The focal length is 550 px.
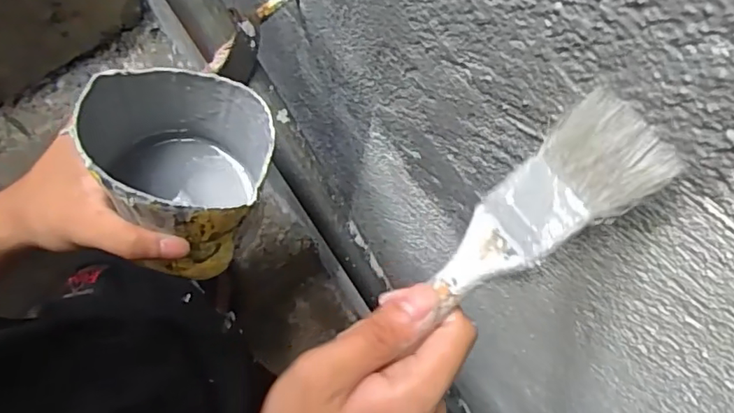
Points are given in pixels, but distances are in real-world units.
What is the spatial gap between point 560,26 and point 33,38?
3.218 ft

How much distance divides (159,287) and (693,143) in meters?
0.553

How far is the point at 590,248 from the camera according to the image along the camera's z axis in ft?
1.024

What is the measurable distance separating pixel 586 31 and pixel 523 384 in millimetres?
468

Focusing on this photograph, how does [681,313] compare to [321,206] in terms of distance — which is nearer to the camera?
[681,313]

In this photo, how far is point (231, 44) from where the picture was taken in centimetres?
37.8

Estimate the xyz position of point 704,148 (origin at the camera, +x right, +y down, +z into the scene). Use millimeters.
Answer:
(124, -21, 202)

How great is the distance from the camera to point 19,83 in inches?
38.08

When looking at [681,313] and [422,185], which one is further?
[422,185]

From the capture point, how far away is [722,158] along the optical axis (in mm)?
199

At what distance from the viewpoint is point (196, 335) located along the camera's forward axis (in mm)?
592

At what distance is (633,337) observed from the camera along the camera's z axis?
0.338 meters

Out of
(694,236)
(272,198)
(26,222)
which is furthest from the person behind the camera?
(272,198)

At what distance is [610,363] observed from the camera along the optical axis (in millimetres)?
386

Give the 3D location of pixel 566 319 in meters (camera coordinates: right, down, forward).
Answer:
(0.145, 0.082, 0.402)

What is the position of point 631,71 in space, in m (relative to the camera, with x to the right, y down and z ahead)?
(0.099, -0.051, 0.208)

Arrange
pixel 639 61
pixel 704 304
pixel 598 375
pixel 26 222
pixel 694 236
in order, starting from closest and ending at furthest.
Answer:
1. pixel 639 61
2. pixel 694 236
3. pixel 704 304
4. pixel 26 222
5. pixel 598 375

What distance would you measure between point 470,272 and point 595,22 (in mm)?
112

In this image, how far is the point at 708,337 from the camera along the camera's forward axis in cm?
27.6

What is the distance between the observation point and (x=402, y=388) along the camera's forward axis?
23.7cm

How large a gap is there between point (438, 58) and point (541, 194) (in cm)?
11.8

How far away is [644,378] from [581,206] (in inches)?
7.79

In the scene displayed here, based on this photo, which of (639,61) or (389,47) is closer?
(639,61)
